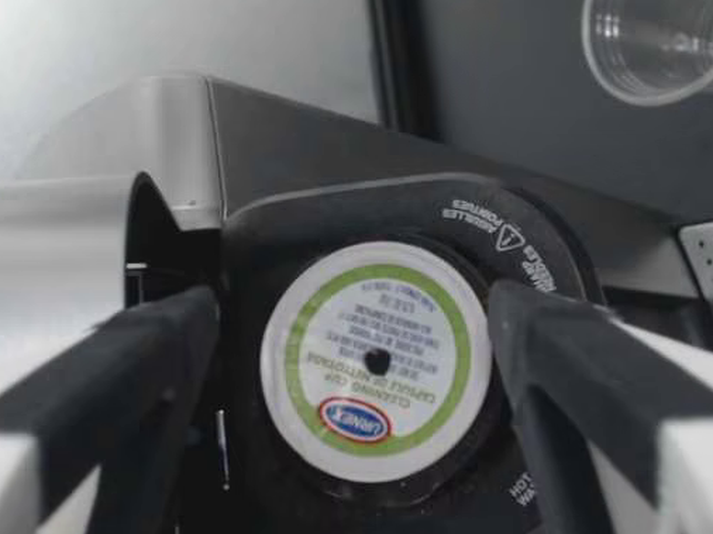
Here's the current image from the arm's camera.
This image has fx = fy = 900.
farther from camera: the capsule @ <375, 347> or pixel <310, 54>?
Farther: pixel <310, 54>
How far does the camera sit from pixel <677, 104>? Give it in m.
Close to 0.45 meters.
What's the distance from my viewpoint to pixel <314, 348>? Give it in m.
It's roughly 0.19 meters from the lens.
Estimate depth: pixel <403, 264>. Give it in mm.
Close to 186 millimeters.
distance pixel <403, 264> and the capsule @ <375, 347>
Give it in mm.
About 18 millimeters.
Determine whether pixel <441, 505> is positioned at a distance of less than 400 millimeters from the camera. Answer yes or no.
Yes
